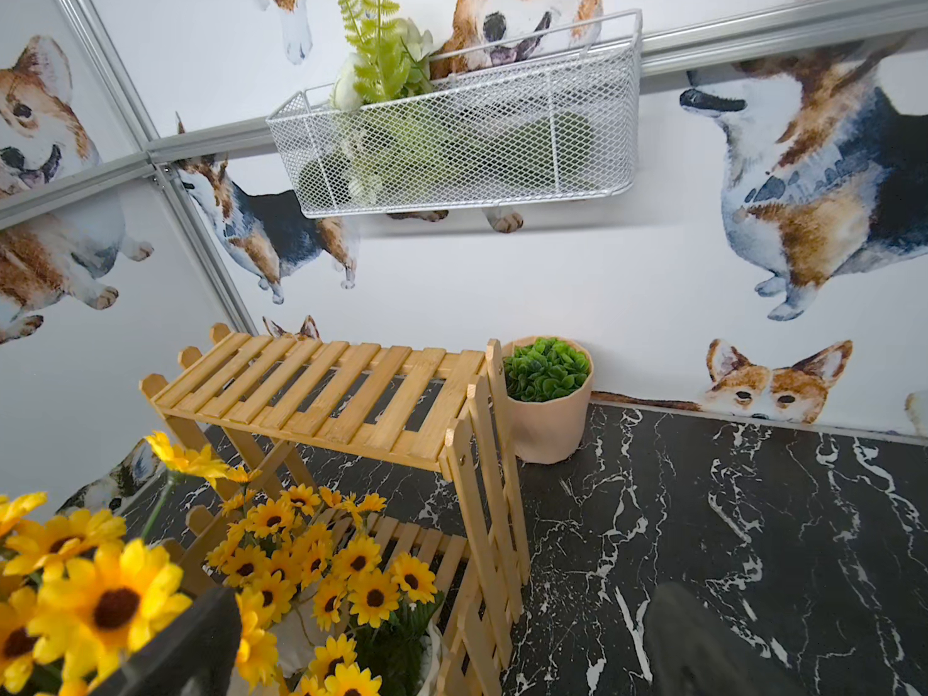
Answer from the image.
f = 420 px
How far forward must the end effector still travel before its fingertips draw level with the wooden bar at x=352, y=418? (in centimetres)
Only counting the approach direction, the wooden bar at x=352, y=418 is forward of the fingertip plane by 18.2 cm.
Distance of the beige pot at x=548, y=424 from the gripper fingertips? (in centimetres)
Distance from the claw tips to the beige pot at x=548, y=424 is estimated at 44.2 cm.
How do I reposition the tool tip sideways and up or down so it's aimed at the white pot at x=431, y=639? (in centimetres)
For the TCP to aim directly at the white pot at x=431, y=639, the required in-plane correction is 1.3 cm left and 25.2 cm down.
